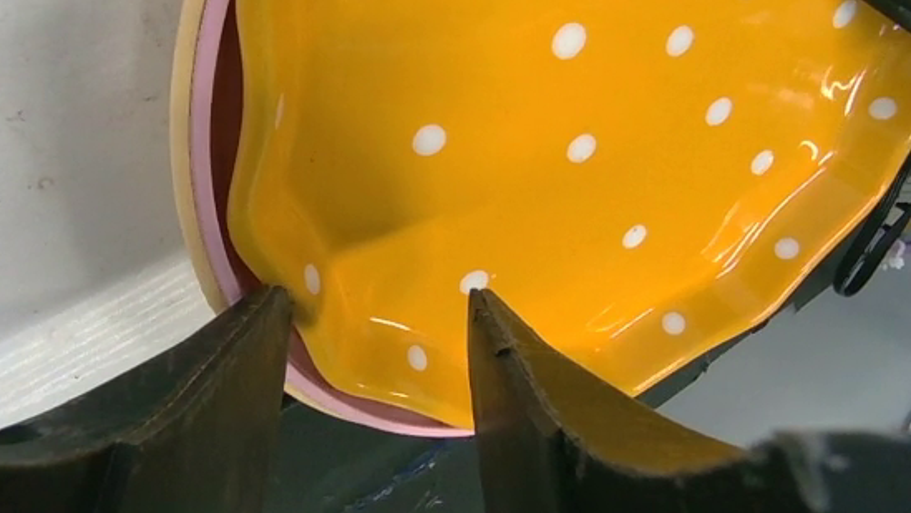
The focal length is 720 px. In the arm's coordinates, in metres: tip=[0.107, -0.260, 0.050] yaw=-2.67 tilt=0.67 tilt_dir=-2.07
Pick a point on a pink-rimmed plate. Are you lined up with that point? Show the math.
Pink-rimmed plate: at (216, 60)
Going straight down, the gripper lands at: (334, 259)
Gap right in the picture ≈ -0.023 m
Gap up in the picture ≈ 0.052 m
Picture right, in the arm's axes = (cos(yaw), sin(yaw)) = (cos(-2.67), sin(-2.67)) = (-0.891, -0.454)
Picture up, in the arm's axes = (-sin(yaw), cos(yaw)) = (0.454, -0.891)
Move = gap right × picture right + gap up × picture up = -0.023 × (-0.891, -0.454) + 0.052 × (0.454, -0.891) = (0.044, -0.036) m
New position = tip + move = (0.107, -0.260) + (0.044, -0.036) = (0.151, -0.296) m
Distance to move = √(0.044² + (-0.036)²) = 0.057 m
Lined up (within 0.02 m)? 0.057 ≥ 0.02, so no
